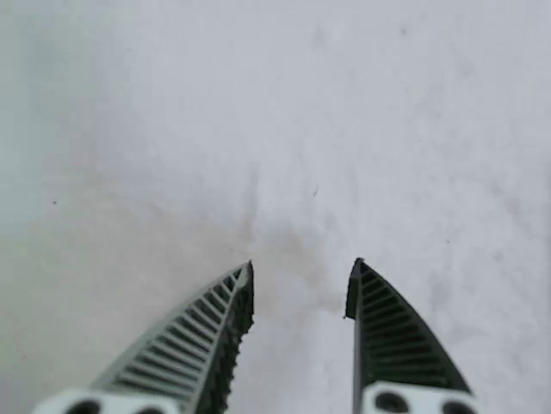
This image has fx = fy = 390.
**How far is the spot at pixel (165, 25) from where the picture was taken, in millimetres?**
147

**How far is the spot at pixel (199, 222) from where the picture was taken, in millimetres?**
147

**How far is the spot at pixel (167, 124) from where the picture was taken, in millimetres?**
148

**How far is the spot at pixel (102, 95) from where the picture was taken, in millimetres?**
151

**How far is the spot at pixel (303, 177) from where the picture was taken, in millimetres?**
143

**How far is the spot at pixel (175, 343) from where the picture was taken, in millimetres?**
90

